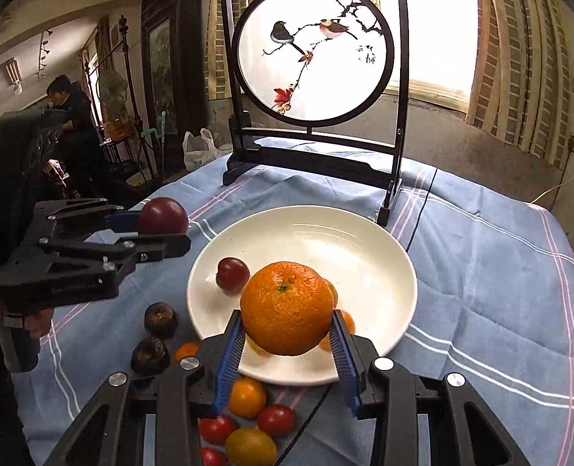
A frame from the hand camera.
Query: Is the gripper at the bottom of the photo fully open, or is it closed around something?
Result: Closed around something.
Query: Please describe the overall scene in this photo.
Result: A table covered with a blue striped cloth holds a white plate and an assortment of small, round, fruit-like items. One black gripper holds an orange fruit over the plate, while another at the left holds a dark red round item. Behind them stand a round decorative screen painted with birds and a branch, a curtained window, and a person in dark clothing in the background.
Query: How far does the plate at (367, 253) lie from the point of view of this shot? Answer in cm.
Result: 31.1
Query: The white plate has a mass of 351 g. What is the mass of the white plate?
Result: The white plate has a mass of 351 g.
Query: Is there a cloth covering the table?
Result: Yes, there is.
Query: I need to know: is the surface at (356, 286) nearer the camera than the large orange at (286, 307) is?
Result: no
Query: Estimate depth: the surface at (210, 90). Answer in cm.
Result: 105.3
